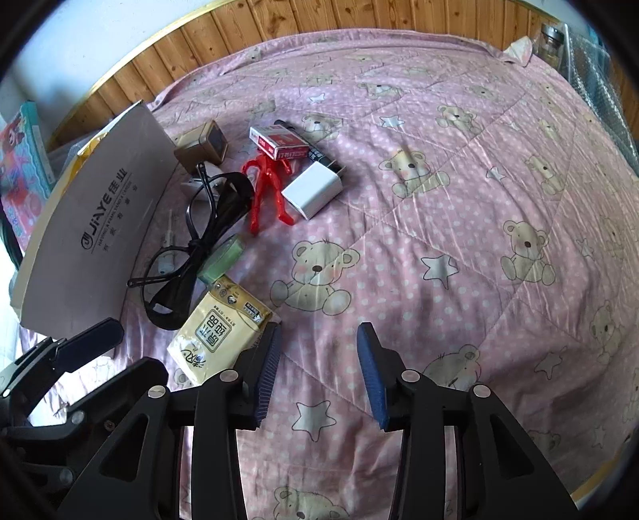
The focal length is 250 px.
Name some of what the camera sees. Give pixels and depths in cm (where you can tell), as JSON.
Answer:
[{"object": "bedcover", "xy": [479, 200], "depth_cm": 17.8}, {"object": "colourful book", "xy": [24, 160]}, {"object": "tissue pack", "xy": [220, 332], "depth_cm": 15.1}]

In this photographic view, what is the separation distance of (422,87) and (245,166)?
0.292 meters

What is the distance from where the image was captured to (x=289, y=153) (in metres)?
0.221

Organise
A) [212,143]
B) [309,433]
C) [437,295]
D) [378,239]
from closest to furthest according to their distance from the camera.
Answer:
[309,433] < [437,295] < [378,239] < [212,143]

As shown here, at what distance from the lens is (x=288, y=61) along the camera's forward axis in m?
0.418

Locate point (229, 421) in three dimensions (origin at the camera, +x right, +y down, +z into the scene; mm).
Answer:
(-27, 49, 62)

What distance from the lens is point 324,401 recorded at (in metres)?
0.140

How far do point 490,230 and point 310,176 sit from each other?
0.522ft

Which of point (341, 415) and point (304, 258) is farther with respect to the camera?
point (304, 258)

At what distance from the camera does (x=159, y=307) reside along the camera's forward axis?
186 millimetres

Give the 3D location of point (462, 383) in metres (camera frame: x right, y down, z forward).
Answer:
(0.093, 0.076, 0.123)

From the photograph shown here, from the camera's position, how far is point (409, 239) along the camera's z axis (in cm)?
17.8

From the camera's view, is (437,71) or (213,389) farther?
(437,71)

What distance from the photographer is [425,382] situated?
73mm

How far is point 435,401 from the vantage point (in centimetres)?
6.4

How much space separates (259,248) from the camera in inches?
8.03

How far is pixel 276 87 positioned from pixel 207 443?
48.2 cm

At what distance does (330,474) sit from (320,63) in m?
0.614
